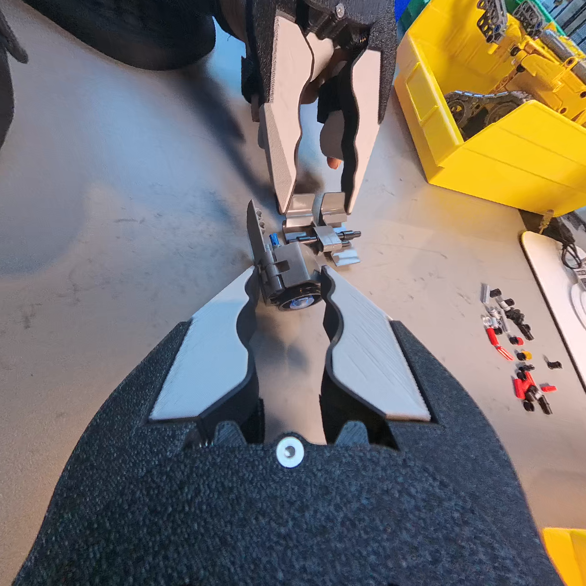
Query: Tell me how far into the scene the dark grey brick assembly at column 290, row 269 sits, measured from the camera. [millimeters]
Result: about 136 mm
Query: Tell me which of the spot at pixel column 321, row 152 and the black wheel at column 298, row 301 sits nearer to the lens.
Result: the black wheel at column 298, row 301
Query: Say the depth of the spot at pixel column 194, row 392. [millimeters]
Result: about 68 mm
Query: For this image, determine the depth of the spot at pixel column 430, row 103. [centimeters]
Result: about 27.0 cm
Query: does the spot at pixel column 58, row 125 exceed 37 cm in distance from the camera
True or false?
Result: false
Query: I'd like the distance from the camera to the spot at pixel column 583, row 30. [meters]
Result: about 3.306 m
